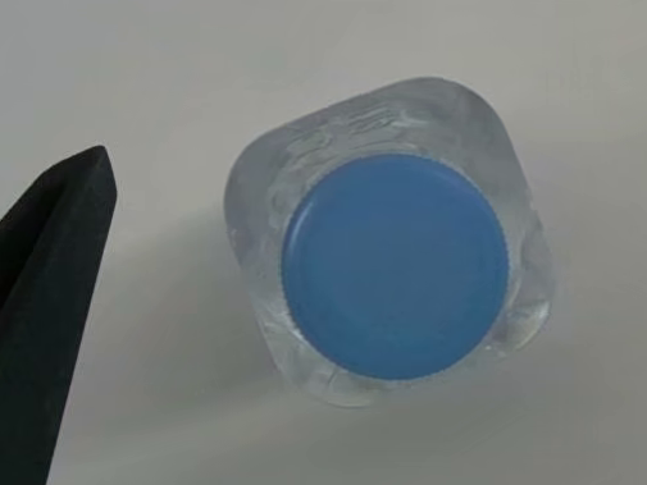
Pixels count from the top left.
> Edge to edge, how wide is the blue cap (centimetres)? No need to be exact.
I'd say 3cm.
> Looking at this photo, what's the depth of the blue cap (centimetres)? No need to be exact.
I'd say 11cm.
